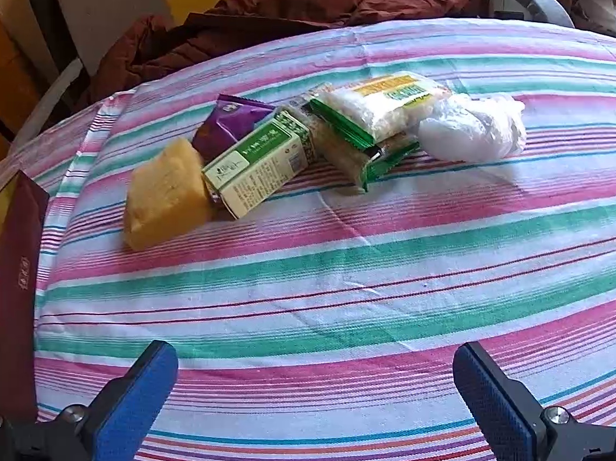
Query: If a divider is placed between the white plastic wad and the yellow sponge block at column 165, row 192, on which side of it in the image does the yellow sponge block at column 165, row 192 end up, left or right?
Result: left
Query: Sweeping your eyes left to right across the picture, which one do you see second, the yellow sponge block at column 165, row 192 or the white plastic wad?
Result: the white plastic wad
